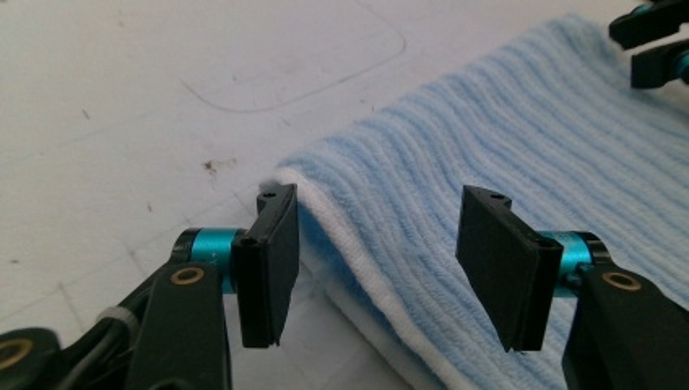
<question>Could you estimate how far the point at (421,294) is from the camera? A rough figure will do.</question>
<answer>12 centimeters</answer>
<question>Looking at this photo, what's the depth of the towel at (454,177)? A rough figure will do.</question>
<answer>16 centimeters</answer>
<question>Looking at this photo, what's the depth of the point at (558,358)? A rough figure will do.</question>
<answer>11 centimeters</answer>
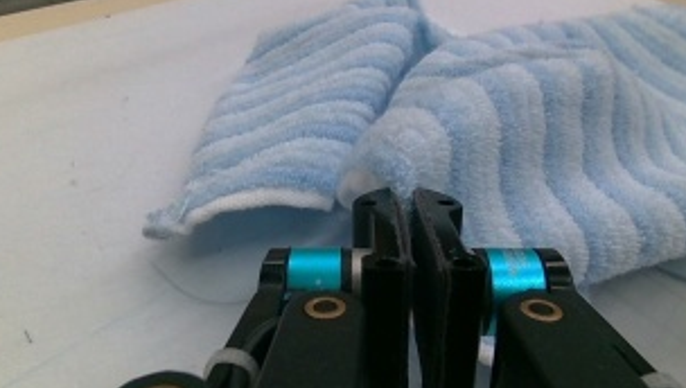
<question>Could you estimate how far the towel at (576,138) is from the camera? A rough figure will do.</question>
<answer>15 centimeters</answer>
<question>Looking at this photo, what's the depth of the point at (292,278)? A rough figure will do.</question>
<answer>8 centimeters</answer>
<question>Looking at this photo, what's the depth of the point at (46,382)? A rough figure will do.</question>
<answer>14 centimeters</answer>
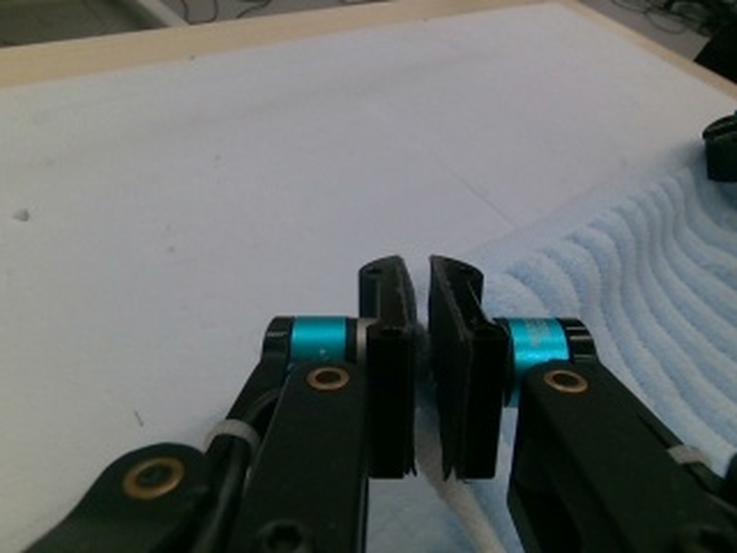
<question>Could you estimate how far the cloth at (687,302) is from the camera? A rough figure will do.</question>
<answer>21 centimeters</answer>
<question>Looking at this photo, what's the depth of the point at (535,411)? A rough figure will do.</question>
<answer>7 centimeters</answer>
<question>Looking at this photo, what's the depth of the point at (523,123)? A rough figure will do.</question>
<answer>33 centimeters</answer>
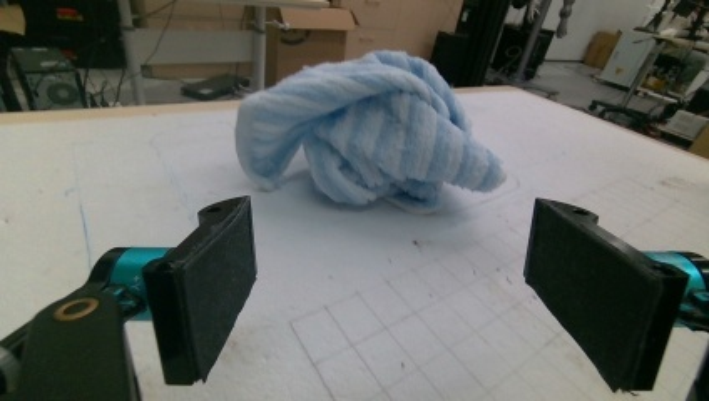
<question>Could you estimate how far the towel at (367,132) is from the camera? A rough figure will do.</question>
<answer>23 centimeters</answer>
<question>Looking at this photo, what's the depth of the point at (84,92)? A rough figure will do.</question>
<answer>132 centimeters</answer>
<question>Looking at this photo, what's the depth of the point at (671,161)? A rough figure will do.</question>
<answer>46 centimeters</answer>
